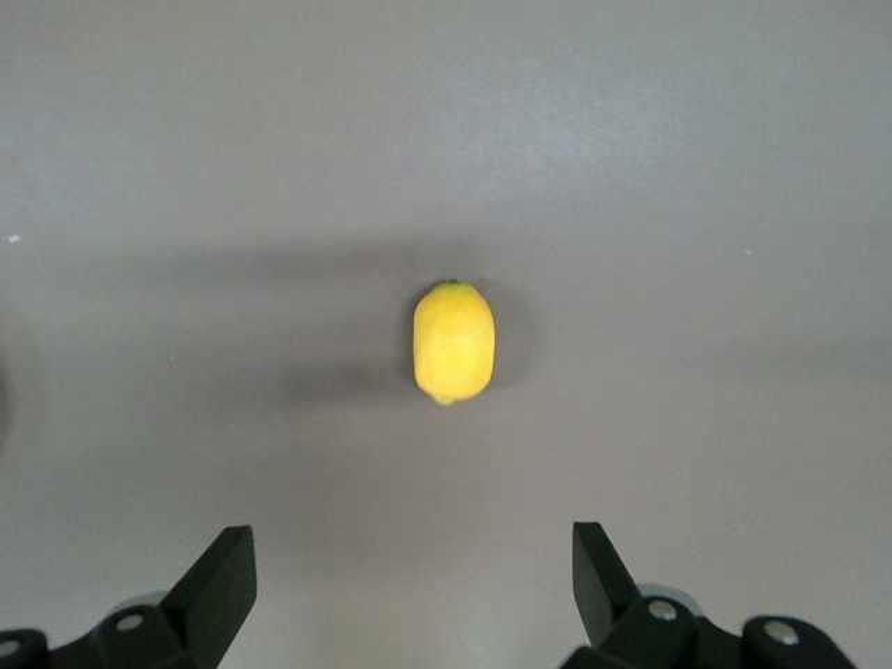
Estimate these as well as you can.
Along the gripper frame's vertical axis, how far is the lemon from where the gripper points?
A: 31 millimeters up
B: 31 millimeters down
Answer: A: 31 millimeters up
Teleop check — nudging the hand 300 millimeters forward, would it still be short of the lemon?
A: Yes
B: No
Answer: B: No
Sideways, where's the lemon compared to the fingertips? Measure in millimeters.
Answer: 16 millimeters right.
